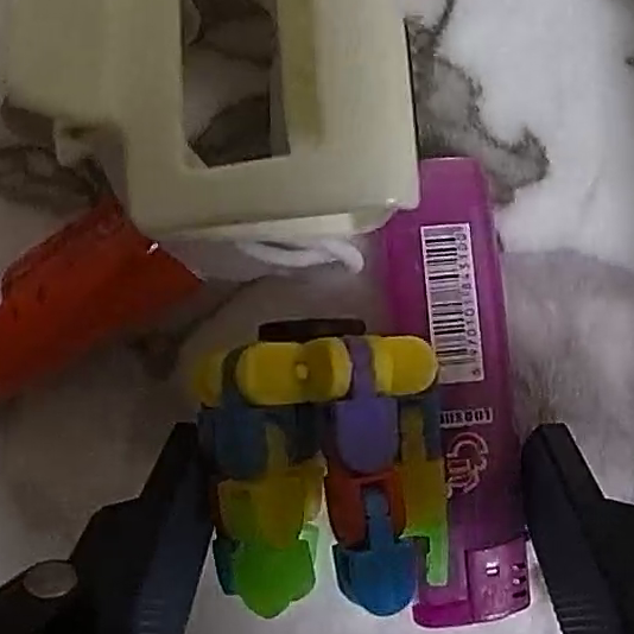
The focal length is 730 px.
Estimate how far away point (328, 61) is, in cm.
8.2
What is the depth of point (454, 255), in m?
0.12
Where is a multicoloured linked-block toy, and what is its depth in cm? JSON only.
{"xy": [304, 416], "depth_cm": 10.2}
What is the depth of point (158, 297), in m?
0.12
